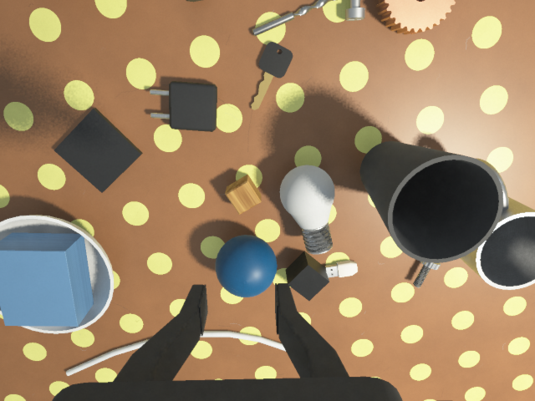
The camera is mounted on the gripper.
Along the tool's pointing axis, how far past the tip is the cube at [307, 276]?
Answer:
Roughly 5.9 inches
Along the tool's pointing axis, how far past the tip is the ball?
Answer:
Roughly 4.9 inches
Along the tool's pointing axis, how far past the tip is the bulb?
Answer:
Roughly 5.2 inches
Along the tool's pointing axis, how far past the tip is the cup at [432, 200]?
Answer:
Roughly 5.3 inches
Along the tool's pointing axis, how far past the tip is the block at [243, 194]?
Answer:
Roughly 6.1 inches
Along the tool's pointing axis, how far past the tip is the plug?
Answer:
Roughly 6.4 inches
Fingertips: closer than 20 inches to pixel [259, 112]?
Answer:
Yes
Can you confirm the jaws are lined up with the bulb to within 1 inch?
Answer:
No
